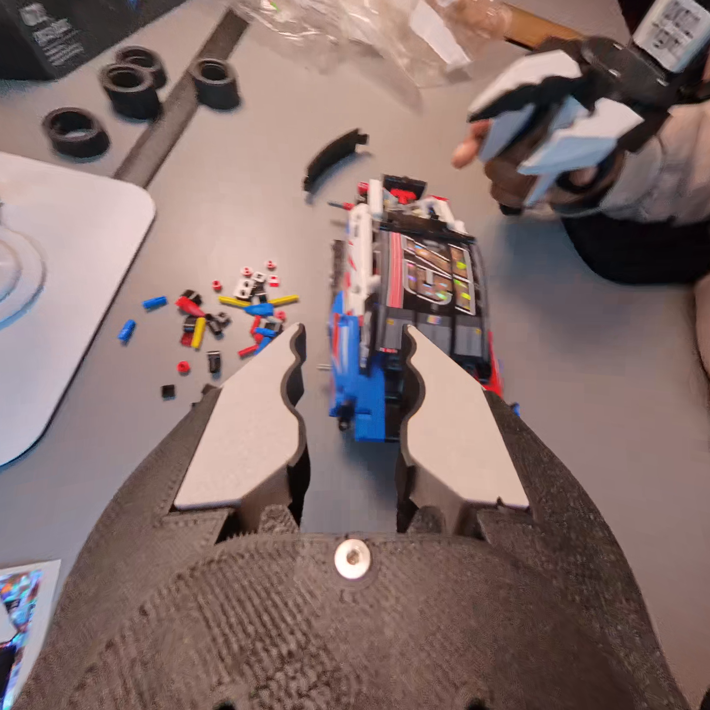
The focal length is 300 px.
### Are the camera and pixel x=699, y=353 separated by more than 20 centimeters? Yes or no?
yes

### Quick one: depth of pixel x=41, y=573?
15.6 centimeters

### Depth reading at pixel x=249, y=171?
28.1 centimeters

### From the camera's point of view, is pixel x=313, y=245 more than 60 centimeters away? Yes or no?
no

